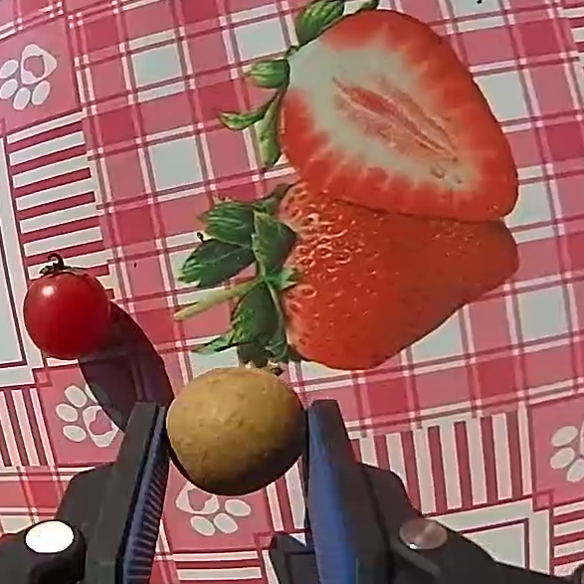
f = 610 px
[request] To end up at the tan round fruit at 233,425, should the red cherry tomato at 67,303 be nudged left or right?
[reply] right
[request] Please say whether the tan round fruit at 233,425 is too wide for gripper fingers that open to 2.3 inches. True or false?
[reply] false
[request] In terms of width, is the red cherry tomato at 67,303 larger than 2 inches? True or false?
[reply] false
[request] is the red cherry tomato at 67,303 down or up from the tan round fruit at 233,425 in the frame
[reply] up
